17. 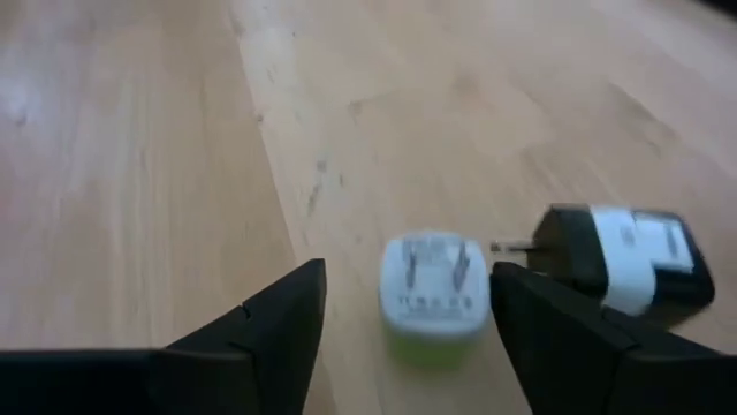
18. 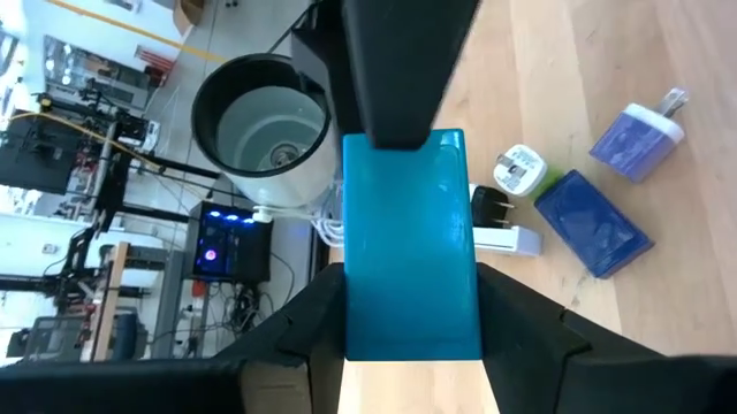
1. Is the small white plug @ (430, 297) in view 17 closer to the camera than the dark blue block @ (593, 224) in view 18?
yes
